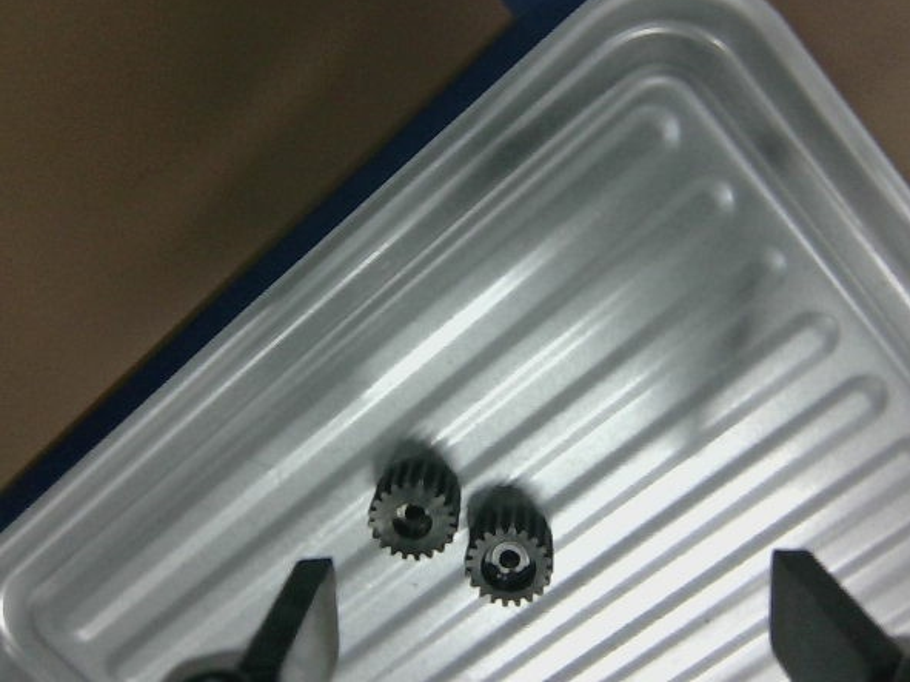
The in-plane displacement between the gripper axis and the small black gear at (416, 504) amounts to 1.2 in left and 0.5 in up.
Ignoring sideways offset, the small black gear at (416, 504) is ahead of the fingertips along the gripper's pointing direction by 0.4 in.
